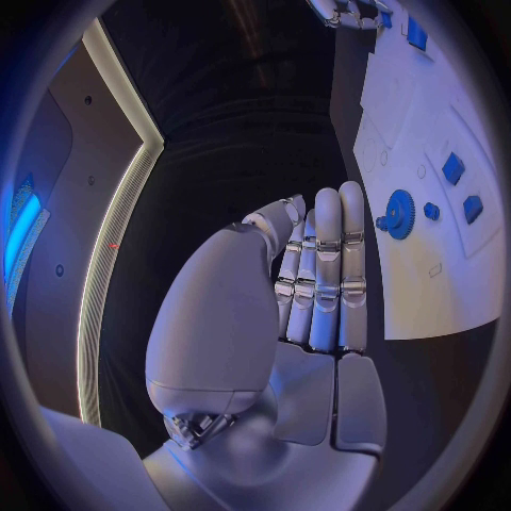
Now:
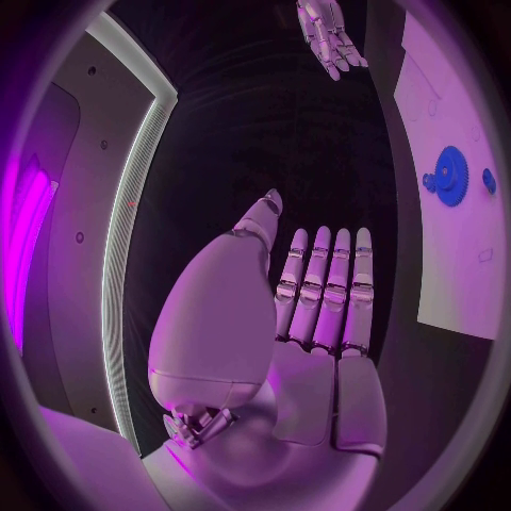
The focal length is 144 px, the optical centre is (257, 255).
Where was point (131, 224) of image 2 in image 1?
[111, 266]
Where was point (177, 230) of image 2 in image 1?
[158, 277]
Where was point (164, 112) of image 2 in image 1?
[150, 158]
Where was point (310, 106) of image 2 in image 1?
[283, 162]
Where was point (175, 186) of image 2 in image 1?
[157, 234]
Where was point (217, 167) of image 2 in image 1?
[198, 218]
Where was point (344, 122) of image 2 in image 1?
[313, 174]
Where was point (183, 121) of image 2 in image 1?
[167, 170]
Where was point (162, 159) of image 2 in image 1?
[145, 204]
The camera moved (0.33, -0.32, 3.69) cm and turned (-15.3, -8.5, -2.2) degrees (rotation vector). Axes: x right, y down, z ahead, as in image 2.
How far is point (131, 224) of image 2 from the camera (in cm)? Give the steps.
Same point in image 1: (111, 266)
Lens distortion: too large to triangulate
Depth ≈ 98.2 cm
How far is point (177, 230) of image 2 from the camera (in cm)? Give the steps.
Same point in image 1: (158, 277)
Lens distortion: too large to triangulate
Depth ≈ 80.6 cm
